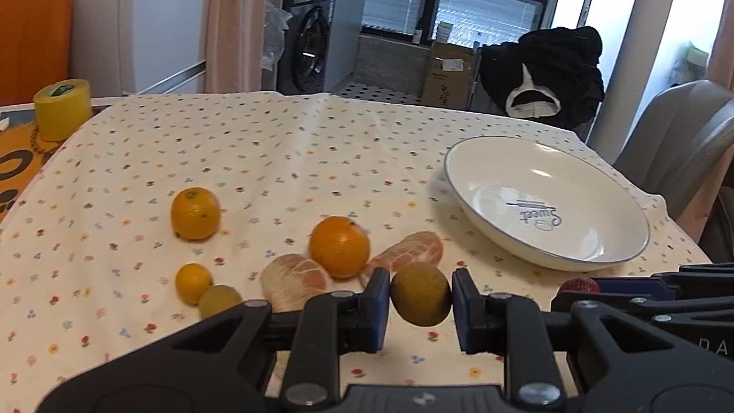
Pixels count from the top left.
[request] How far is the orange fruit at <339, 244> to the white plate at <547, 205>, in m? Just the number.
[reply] 0.232
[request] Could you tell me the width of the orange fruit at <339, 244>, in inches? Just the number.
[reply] 1.6
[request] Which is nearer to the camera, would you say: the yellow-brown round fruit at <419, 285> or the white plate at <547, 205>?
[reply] yellow-brown round fruit
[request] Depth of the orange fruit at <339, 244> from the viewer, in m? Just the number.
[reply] 0.250
